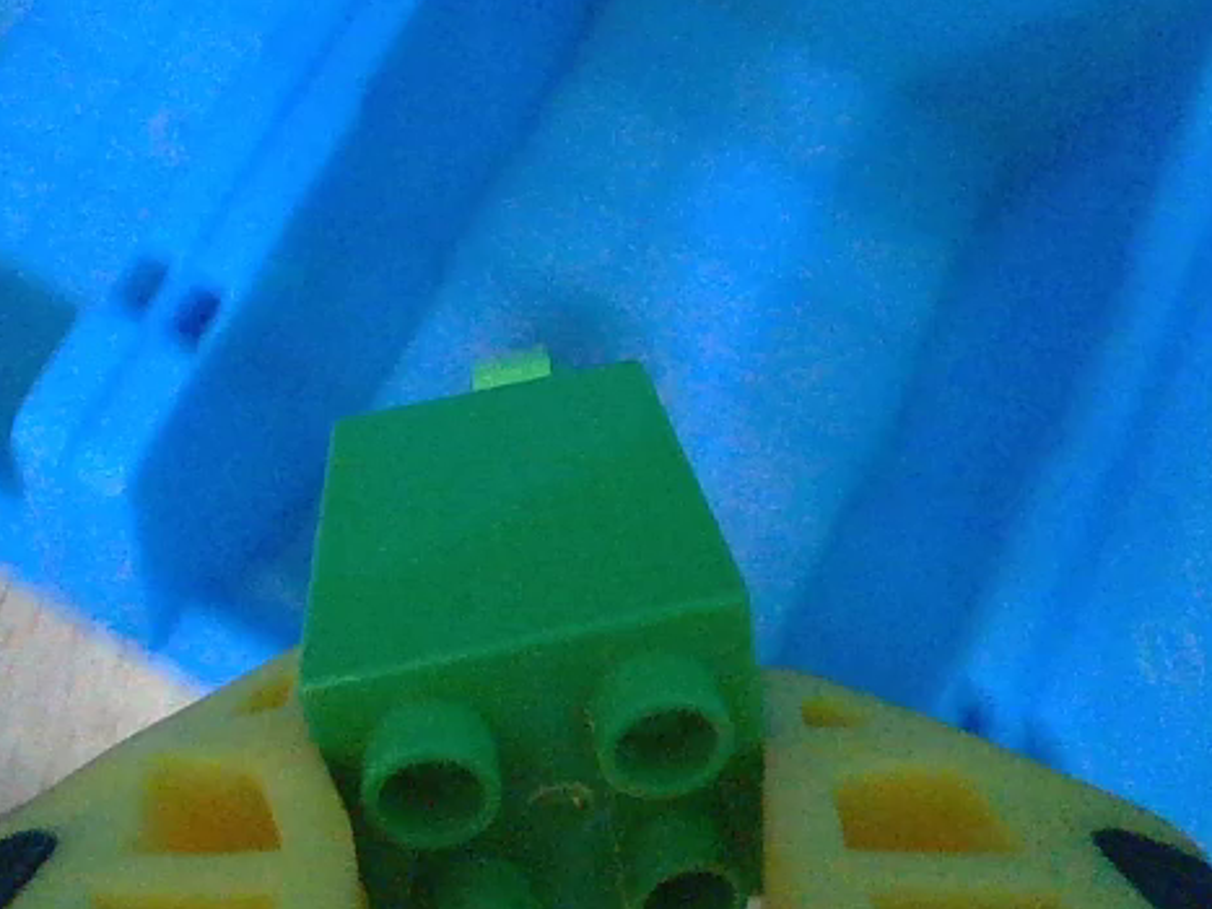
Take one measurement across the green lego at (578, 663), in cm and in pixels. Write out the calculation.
Real span ≈ 3.1 cm
Endpoints: (305, 707), (751, 636)
Span in pixels = √((751 - 305)² + (707 - 636)²) = 452 px
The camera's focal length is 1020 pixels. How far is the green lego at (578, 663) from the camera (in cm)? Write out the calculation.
Depth = focal length · real span / span in pixels = 1020 · 3.1 / 452 = 7.0 cm
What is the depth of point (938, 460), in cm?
21.3
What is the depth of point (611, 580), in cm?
7.3
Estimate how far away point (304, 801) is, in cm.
6.7
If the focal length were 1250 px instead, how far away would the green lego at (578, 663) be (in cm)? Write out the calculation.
Depth = focal length · real span / span in pixels = 1250 · 3.1 / 452 = 8.6 cm
